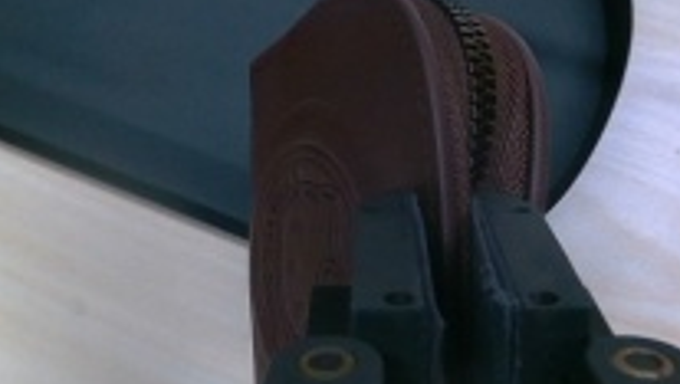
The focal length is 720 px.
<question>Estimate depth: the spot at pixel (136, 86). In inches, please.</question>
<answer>About 10.4 inches.</answer>
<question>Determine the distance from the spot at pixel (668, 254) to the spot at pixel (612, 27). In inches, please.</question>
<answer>About 3.1 inches.</answer>
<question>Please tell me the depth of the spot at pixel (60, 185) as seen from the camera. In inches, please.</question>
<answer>About 10.5 inches.</answer>
